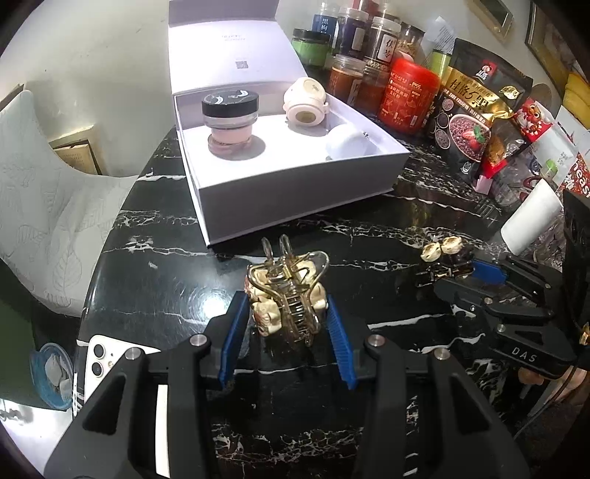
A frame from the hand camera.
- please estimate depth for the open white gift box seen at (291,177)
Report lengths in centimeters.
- ~16.7 centimeters
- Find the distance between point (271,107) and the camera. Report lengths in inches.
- ~13.1 inches
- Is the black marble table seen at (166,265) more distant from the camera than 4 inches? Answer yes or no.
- yes
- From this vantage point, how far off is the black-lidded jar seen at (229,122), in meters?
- ~0.219 meters
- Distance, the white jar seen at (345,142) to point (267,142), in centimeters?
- ~10.5 centimeters
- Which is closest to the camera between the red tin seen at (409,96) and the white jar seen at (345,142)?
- the white jar
